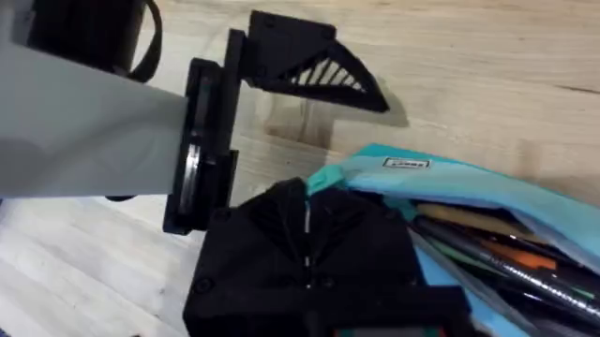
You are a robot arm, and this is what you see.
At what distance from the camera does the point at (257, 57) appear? 201 millimeters
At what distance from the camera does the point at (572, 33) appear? 261 millimeters
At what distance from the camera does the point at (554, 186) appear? 254 millimeters
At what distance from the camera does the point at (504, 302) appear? 229 millimeters
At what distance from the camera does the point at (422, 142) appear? 293 millimeters
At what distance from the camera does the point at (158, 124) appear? 169 millimeters
